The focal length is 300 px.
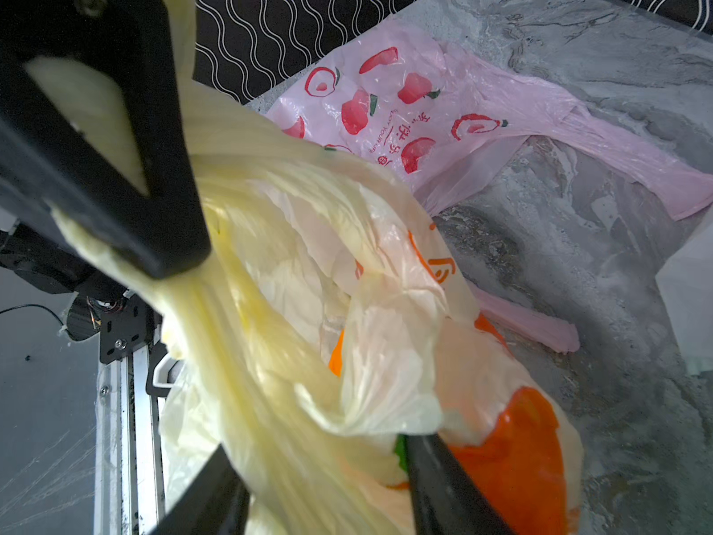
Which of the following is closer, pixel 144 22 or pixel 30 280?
pixel 144 22

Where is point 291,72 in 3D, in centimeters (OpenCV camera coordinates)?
(-13.3, -36.4, 58.4)

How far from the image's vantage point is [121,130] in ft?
0.216

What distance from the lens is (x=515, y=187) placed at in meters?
0.341

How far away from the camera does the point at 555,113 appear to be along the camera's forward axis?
1.163 ft

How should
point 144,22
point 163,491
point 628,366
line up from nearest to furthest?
point 144,22 → point 628,366 → point 163,491

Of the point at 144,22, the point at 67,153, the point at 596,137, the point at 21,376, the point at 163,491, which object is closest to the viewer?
the point at 67,153

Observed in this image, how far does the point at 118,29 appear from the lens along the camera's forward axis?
70 millimetres

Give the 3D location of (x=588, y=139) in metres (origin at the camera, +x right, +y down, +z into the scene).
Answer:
(0.248, -0.128, 0.342)

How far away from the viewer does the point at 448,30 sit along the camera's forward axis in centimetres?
48.2

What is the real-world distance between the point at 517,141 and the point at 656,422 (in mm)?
274

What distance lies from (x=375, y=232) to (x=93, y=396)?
1.384ft

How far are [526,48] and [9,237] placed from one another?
63.7 cm

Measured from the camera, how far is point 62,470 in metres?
0.303

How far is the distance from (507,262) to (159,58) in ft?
1.018

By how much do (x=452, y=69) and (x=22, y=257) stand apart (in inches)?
20.59

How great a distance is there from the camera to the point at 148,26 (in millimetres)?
73

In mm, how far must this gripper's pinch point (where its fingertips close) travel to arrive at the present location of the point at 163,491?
301

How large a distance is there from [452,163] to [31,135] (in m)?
0.372

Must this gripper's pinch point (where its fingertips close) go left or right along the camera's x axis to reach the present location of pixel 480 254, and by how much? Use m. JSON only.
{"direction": "right", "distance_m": 0.132}

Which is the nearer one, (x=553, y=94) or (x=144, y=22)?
(x=144, y=22)

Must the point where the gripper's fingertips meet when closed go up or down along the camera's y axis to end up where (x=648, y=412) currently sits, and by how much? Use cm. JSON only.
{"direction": "down", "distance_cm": 5.1}

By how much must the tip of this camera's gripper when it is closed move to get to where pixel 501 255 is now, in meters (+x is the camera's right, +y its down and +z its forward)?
(0.151, -0.061, 0.216)

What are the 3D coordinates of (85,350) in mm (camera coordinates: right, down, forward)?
(-352, 101, 362)

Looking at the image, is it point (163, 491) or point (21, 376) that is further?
point (21, 376)

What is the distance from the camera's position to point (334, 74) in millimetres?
438

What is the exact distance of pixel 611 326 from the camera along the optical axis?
0.884 ft
